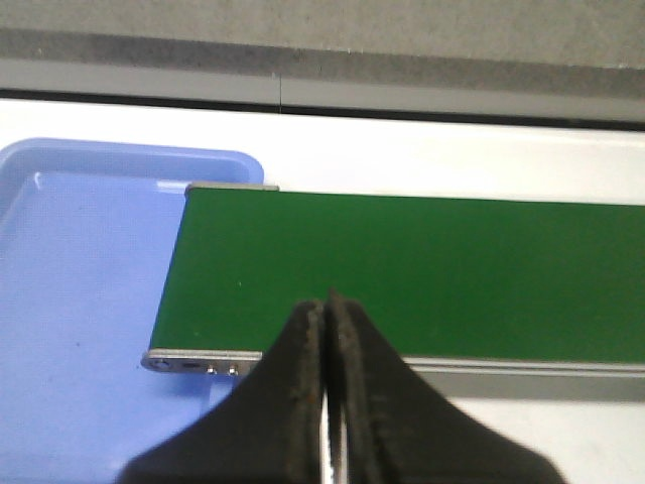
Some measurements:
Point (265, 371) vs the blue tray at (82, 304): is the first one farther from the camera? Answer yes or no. No
